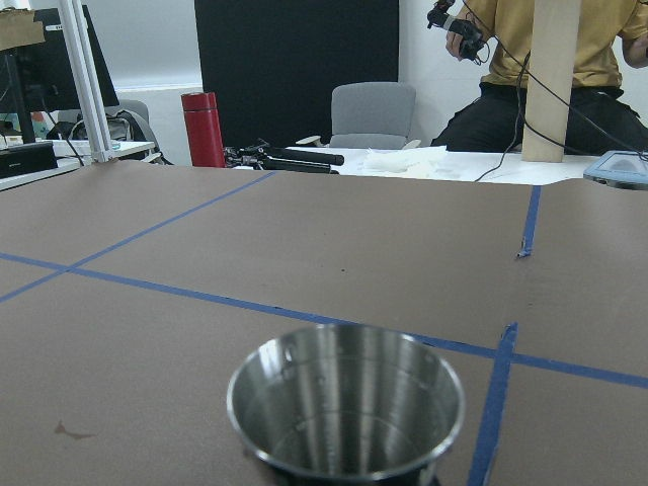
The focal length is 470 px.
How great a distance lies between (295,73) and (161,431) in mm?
2541

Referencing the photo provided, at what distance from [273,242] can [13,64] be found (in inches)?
60.22

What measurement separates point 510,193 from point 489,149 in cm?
85.2

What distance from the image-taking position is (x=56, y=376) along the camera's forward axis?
302 mm

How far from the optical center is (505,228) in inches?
19.31

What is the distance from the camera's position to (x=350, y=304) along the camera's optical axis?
1.198ft

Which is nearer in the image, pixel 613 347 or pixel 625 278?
pixel 613 347

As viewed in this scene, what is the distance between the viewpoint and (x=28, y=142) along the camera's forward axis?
1.59 m

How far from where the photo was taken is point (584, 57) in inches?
54.43

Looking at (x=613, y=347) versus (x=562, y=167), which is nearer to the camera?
(x=613, y=347)

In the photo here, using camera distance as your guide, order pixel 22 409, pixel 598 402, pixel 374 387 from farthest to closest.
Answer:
pixel 22 409 > pixel 598 402 > pixel 374 387

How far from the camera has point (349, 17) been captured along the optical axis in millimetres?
2365

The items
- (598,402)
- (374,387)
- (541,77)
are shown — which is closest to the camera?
(374,387)

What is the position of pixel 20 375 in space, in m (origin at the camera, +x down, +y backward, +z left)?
(0.084, -0.304, 0.197)

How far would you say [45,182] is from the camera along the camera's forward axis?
2.681ft

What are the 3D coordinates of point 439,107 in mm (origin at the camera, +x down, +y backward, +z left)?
(-712, -2431, -595)

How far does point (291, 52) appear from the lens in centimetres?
253.6

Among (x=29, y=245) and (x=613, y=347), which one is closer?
(x=613, y=347)

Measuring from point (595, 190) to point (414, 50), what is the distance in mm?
2014

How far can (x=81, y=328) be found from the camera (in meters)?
0.35

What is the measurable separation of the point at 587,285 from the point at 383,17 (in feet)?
7.39

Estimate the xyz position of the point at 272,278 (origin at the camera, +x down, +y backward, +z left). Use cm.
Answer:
(2.9, -41.5, 4.6)

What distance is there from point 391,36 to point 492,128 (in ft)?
3.82
